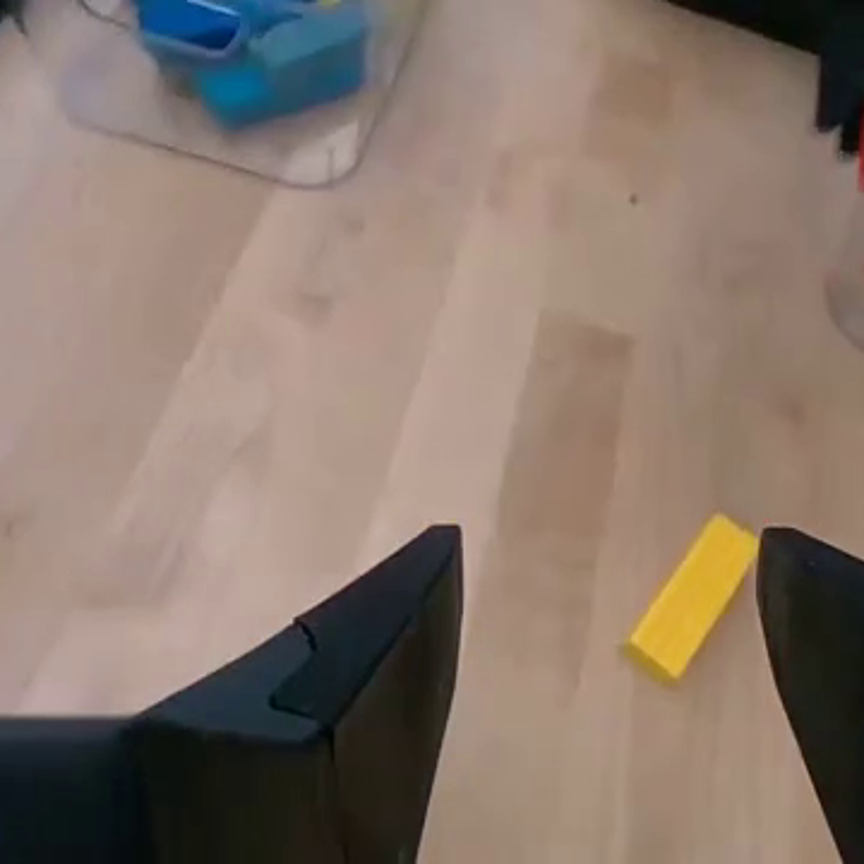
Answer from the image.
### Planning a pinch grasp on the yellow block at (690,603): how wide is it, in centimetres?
2.4 centimetres

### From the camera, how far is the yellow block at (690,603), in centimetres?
31.3 centimetres

